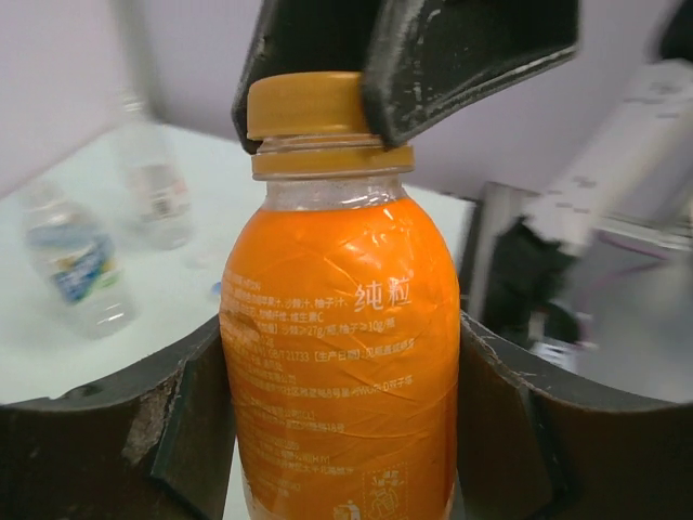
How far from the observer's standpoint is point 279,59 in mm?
115

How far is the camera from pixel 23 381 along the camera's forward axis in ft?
1.500

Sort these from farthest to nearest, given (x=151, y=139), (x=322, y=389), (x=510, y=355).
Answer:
(x=151, y=139)
(x=510, y=355)
(x=322, y=389)

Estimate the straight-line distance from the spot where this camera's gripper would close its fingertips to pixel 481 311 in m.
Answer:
0.447

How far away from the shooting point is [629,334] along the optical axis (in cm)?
56.0

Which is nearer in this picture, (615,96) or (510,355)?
(510,355)

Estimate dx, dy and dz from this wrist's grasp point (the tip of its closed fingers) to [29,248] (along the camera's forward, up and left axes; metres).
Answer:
(0.257, 0.032, 0.310)

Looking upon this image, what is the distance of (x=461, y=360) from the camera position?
11.5 centimetres

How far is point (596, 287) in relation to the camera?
0.617m

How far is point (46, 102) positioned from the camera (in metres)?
0.698

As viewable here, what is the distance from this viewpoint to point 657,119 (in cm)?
39.0

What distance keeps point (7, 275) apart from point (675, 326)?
2.973 ft

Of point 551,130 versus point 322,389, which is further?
point 551,130

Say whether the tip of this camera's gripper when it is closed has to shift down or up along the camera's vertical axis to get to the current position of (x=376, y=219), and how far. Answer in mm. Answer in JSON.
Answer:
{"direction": "up", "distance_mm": 28}

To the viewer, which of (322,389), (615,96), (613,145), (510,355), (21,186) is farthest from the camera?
(21,186)

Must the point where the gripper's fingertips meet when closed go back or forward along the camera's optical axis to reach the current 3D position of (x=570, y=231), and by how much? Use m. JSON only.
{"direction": "forward", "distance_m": 0.285}

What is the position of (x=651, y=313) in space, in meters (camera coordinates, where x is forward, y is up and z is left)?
(0.588, -0.071, -0.423)

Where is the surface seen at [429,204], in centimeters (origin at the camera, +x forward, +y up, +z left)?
(73.1, 10.2, -13.7)

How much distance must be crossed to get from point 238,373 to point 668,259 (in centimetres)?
78.4

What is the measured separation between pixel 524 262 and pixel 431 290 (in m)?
0.399

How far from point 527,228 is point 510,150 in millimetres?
329

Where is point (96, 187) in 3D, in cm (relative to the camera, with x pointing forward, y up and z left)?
(69.8, 12.5, 42.2)

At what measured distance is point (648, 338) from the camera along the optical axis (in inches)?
21.91

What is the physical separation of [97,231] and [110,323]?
121 millimetres

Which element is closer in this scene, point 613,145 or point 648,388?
point 613,145

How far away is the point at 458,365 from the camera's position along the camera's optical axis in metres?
0.116

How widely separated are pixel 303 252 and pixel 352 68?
0.240 ft
